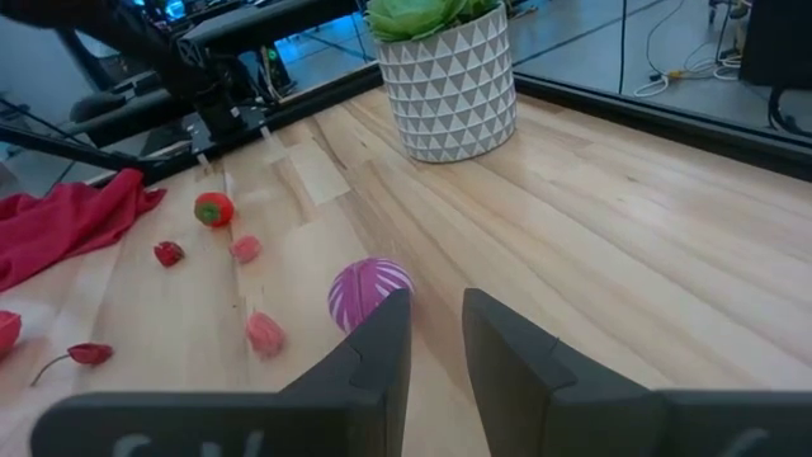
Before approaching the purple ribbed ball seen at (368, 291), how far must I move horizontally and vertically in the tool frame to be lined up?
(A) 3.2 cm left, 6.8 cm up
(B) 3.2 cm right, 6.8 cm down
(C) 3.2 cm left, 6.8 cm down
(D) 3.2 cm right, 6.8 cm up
(C) 3.2 cm left, 6.8 cm down
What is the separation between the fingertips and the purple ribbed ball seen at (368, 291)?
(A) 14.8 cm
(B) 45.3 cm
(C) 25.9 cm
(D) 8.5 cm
(A) 14.8 cm
